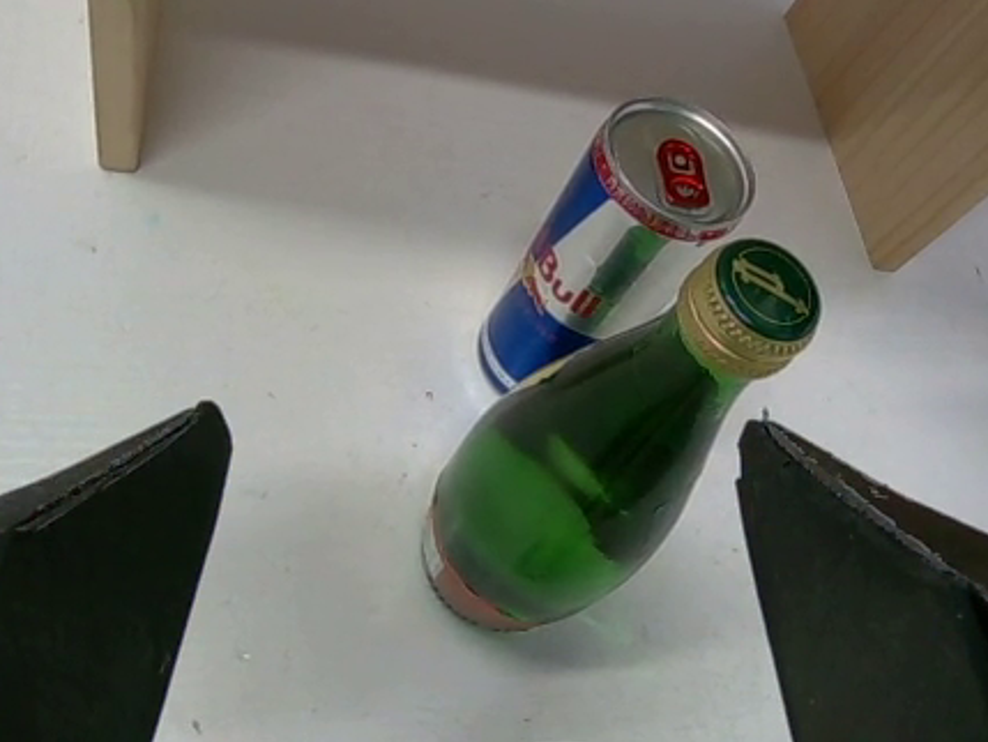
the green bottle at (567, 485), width 5 centimetres
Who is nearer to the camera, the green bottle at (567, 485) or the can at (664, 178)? the green bottle
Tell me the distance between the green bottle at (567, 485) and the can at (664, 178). 10 centimetres
